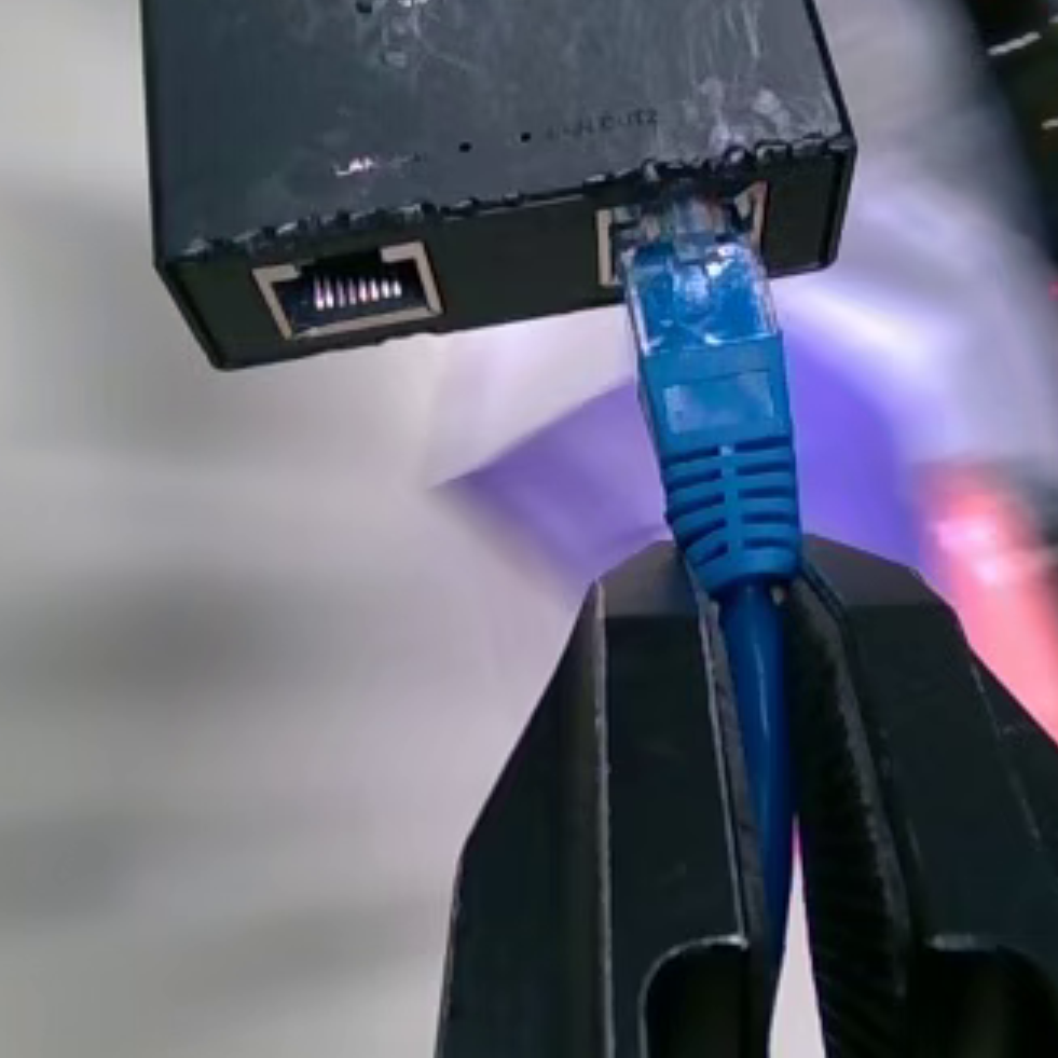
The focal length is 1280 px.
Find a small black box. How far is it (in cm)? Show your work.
Pixel: (457, 30)
Edges: (151, 111), (809, 2)
Size in the image = √((809 − 151)² + (111 − 2)²) = 667 px
True size ≈ 5.4 cm
Depth = focal length × true size ÷ size in the image = 1280 × 5.4 ÷ 667 = 10.4 cm
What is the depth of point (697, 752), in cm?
7.0
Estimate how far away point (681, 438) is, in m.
0.09
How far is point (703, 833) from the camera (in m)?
0.07
